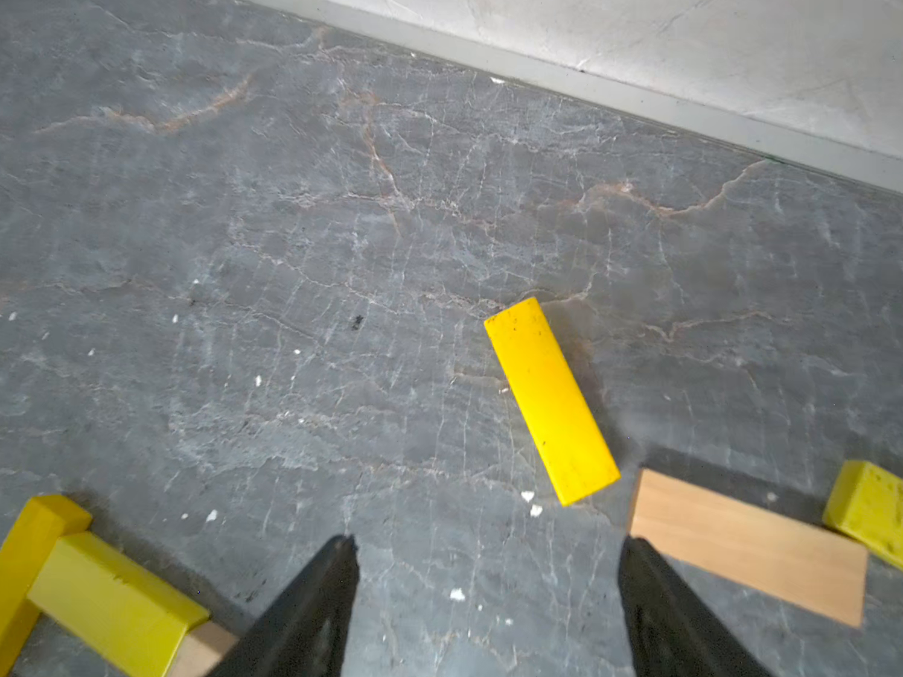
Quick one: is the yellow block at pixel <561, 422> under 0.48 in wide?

No

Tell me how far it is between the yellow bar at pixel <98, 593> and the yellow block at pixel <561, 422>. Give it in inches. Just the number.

9.5

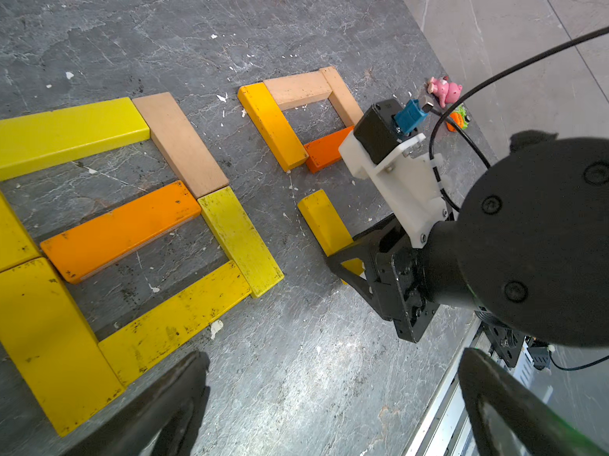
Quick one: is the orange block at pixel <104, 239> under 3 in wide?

Yes

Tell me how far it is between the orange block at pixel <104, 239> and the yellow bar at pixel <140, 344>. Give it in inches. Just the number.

2.7

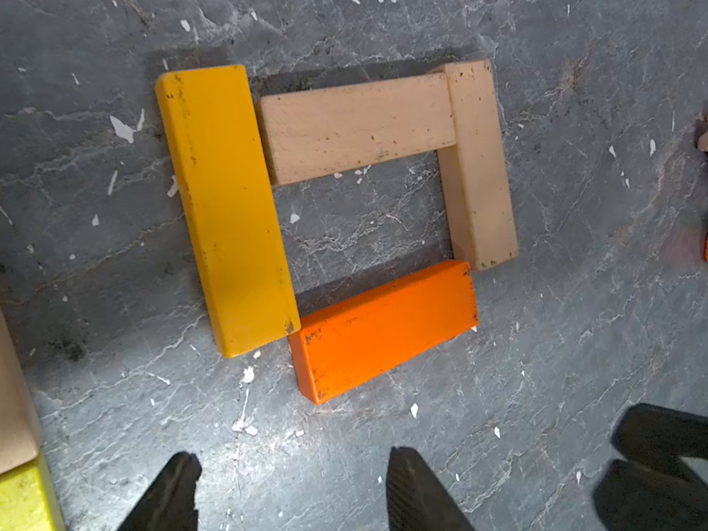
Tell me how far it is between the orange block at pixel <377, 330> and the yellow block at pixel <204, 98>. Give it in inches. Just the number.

4.1

